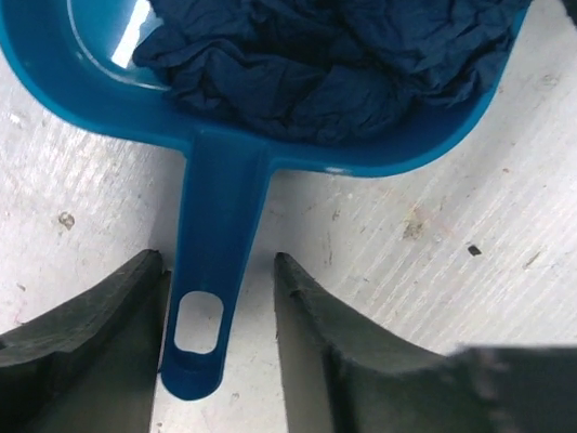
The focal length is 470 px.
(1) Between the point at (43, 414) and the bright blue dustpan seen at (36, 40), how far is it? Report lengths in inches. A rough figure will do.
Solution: About 3in, straight-line.
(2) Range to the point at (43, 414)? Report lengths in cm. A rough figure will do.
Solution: Roughly 5cm from the viewpoint.
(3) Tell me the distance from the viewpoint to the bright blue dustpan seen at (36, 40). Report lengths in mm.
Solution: 103mm.
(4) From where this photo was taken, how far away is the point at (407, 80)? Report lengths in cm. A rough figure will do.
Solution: Close to 11cm.
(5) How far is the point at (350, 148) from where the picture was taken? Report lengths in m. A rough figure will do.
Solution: About 0.12m from the camera.
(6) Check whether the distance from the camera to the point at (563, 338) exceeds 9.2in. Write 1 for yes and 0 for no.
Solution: 0
